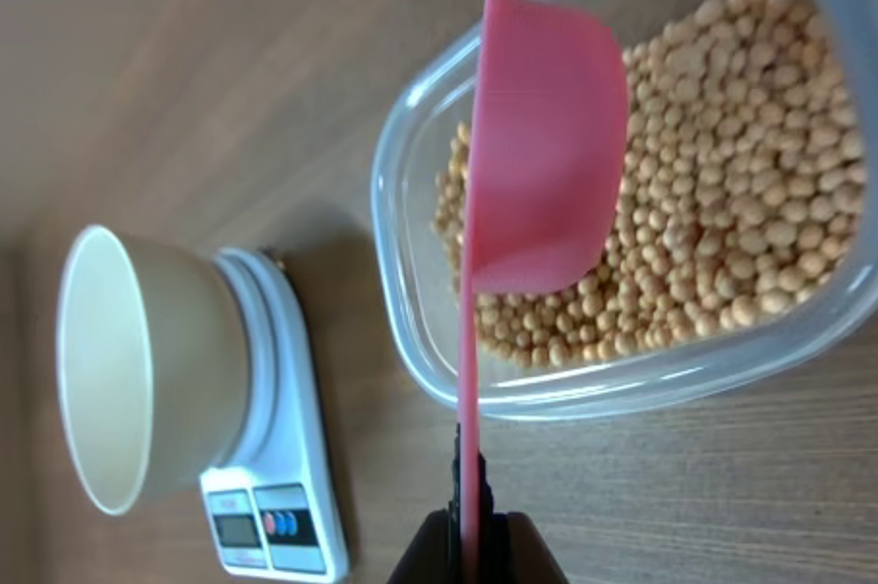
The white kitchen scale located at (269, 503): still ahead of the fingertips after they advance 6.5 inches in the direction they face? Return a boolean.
true
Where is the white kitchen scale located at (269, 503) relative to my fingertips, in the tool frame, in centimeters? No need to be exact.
Go 14 centimeters left, 20 centimeters down and 24 centimeters forward.
